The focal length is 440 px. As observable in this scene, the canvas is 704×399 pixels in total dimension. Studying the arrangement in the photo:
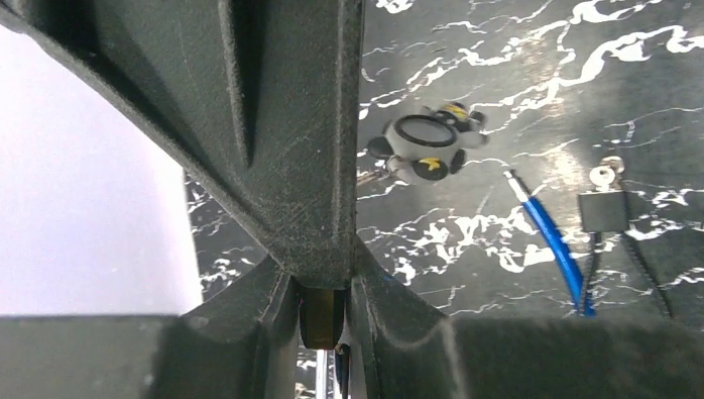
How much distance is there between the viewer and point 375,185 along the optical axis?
19.44 inches

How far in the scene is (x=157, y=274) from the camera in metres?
0.673

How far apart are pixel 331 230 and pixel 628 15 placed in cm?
37.2

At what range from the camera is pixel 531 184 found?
15.66 inches

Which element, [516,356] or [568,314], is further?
[568,314]

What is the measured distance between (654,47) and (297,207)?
36.8 cm

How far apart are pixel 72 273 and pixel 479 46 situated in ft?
1.912

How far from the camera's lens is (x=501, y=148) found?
41.1 cm

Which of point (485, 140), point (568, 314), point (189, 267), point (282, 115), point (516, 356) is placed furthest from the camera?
point (189, 267)

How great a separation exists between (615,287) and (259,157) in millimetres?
370

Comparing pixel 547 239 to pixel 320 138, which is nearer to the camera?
pixel 320 138

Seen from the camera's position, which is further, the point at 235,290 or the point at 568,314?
the point at 568,314

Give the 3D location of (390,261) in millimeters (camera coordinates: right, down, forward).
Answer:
(42, 68, 487)

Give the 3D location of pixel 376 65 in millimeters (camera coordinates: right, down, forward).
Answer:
(27, -150, 485)

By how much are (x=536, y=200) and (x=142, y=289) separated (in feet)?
1.838

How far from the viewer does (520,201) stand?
399 millimetres

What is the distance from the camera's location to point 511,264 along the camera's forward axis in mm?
411

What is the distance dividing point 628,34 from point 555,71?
0.187ft

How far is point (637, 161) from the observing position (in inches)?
13.80

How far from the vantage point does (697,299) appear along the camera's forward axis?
1.097 feet

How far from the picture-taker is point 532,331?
1.35 inches

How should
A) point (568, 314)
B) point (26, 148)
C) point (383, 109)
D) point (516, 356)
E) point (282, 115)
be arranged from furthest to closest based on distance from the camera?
point (26, 148), point (383, 109), point (568, 314), point (282, 115), point (516, 356)

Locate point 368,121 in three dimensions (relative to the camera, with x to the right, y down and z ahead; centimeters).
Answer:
(1.8, -8.8, 49.6)
